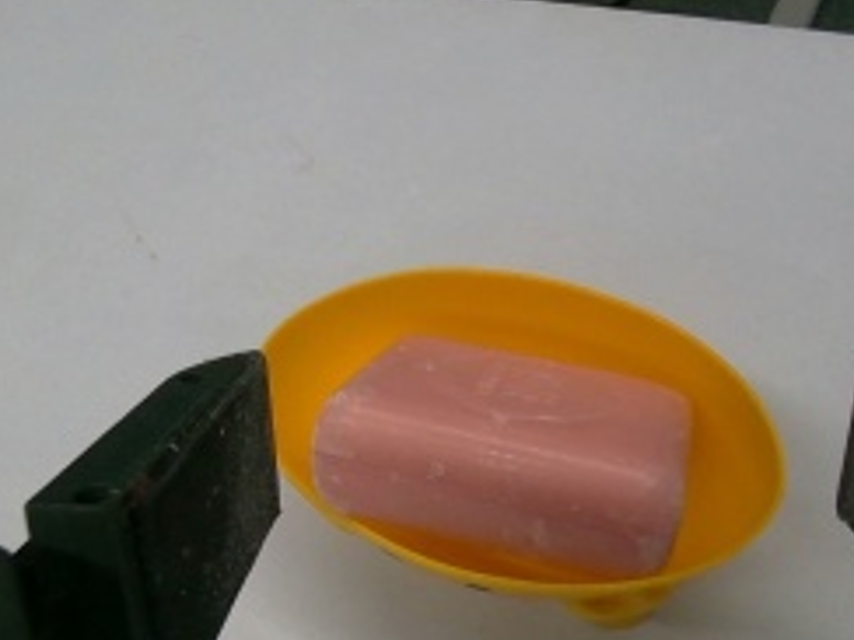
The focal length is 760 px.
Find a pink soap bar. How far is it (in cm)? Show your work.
Pixel: (505, 449)
Endpoints: (325, 406), (682, 492)
Span in the image = sqrt((682 - 325)^2 + (492 - 406)^2) = 367 px
True span: about 7.4 cm
Depth = focal length * true span / span in the image = 760 * 7.4 / 367 = 15.3 cm
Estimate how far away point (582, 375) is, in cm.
17.9
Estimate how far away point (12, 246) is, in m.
0.319
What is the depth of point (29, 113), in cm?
36.9
